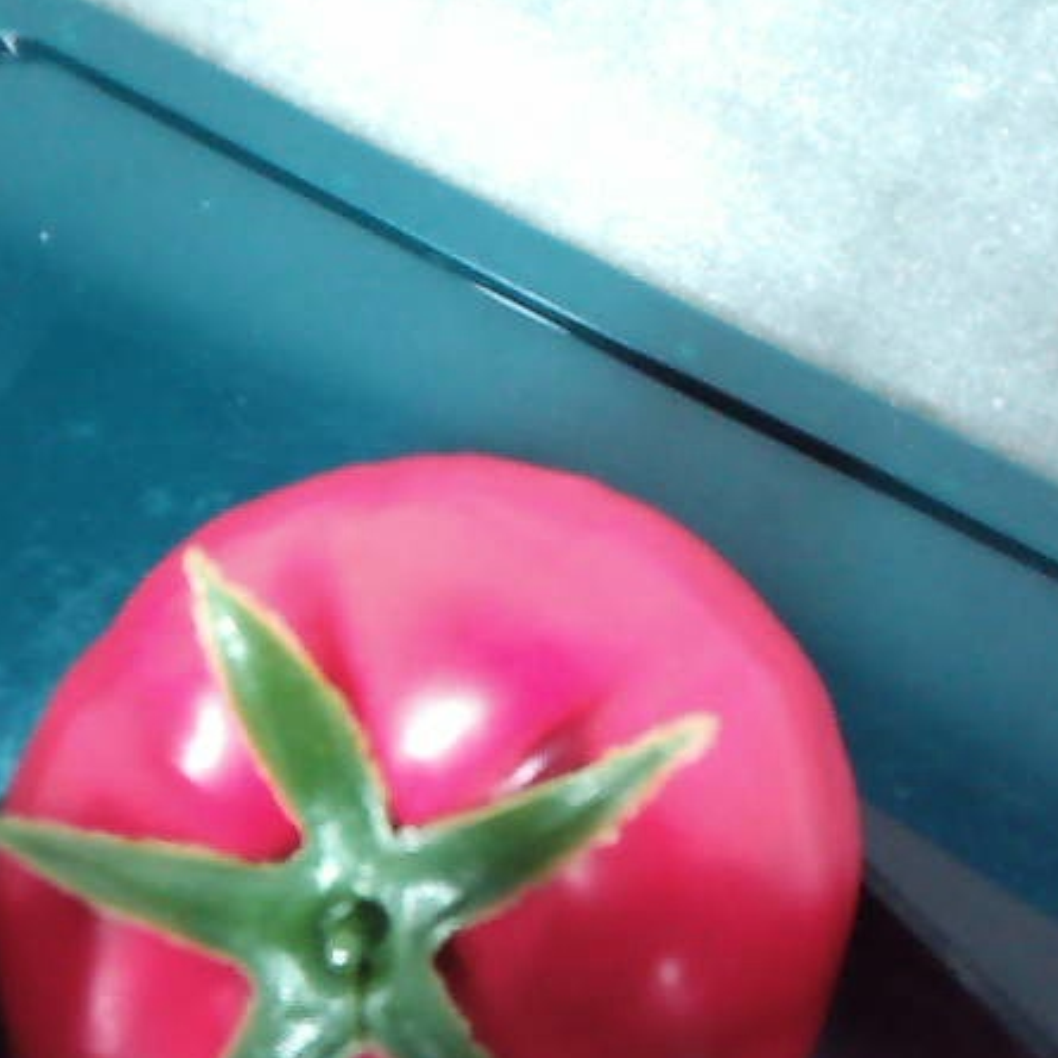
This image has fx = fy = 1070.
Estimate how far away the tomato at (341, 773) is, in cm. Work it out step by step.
Physical size ≈ 6.6 cm
Endpoints: (17, 773), (849, 773)
Size in pixels = 849 − 17 = 832 px
Distance = focal length × physical size ÷ size in pixels = 1070 × 6.6 ÷ 832 = 8.5 cm
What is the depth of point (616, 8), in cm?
16.6
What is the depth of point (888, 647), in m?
0.14
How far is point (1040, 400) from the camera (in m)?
0.15
